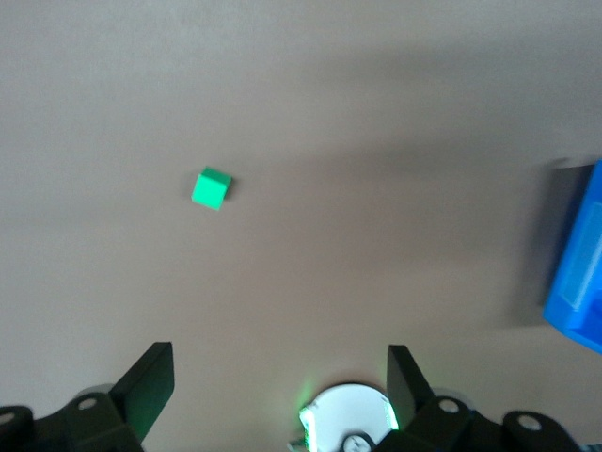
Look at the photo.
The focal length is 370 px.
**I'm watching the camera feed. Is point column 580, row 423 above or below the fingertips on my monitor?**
Point column 580, row 423 appears below the fingertips in the photo.

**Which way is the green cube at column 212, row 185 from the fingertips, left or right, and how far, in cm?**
Roughly 9.9 cm to the left.

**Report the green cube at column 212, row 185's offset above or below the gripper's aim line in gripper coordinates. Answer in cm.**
It's 9.1 cm up in the gripper's frame.

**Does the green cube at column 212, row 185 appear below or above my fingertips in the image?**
In the image, the green cube at column 212, row 185 is above the fingertips.

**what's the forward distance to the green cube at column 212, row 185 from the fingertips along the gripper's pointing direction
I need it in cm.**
27.9 cm.

